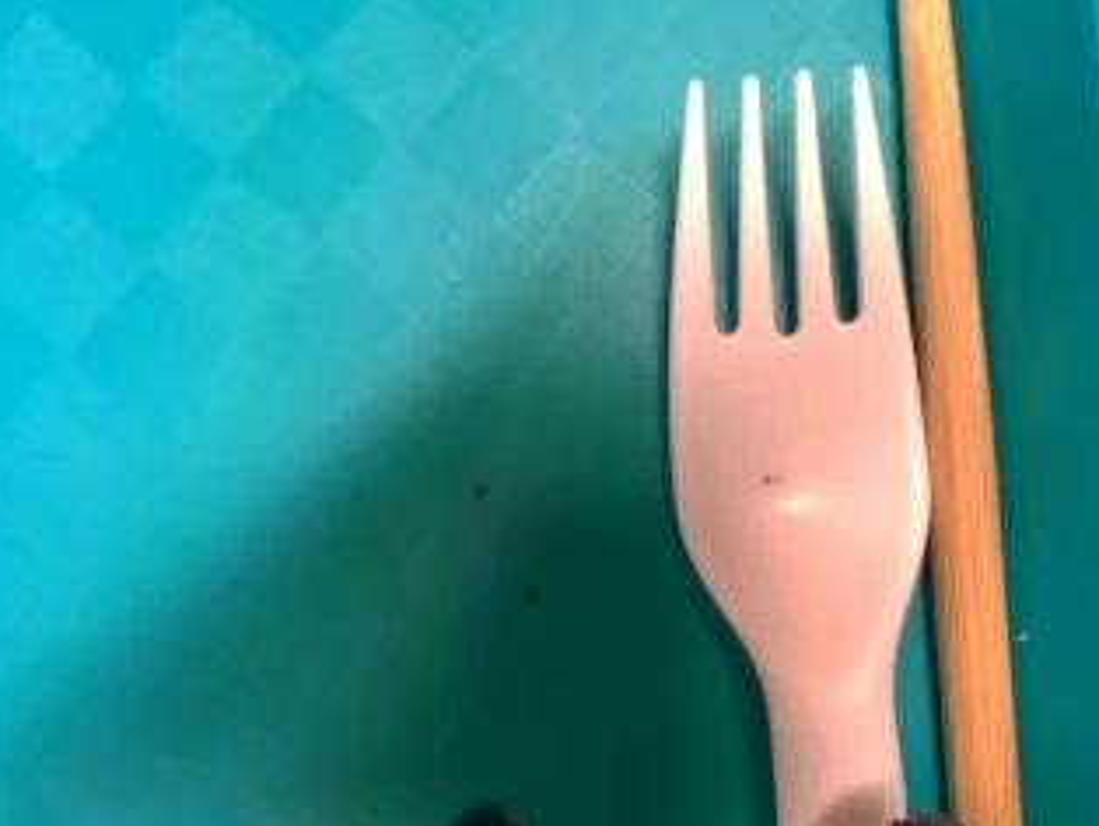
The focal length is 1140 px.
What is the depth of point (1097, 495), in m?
0.11
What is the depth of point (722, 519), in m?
0.11
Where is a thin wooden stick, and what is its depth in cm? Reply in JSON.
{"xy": [957, 355], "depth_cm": 11.6}
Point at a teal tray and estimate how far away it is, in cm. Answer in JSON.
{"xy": [19, 250], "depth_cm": 11.7}
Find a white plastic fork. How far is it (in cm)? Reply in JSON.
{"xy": [803, 495], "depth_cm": 11.4}
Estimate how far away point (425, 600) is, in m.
0.12
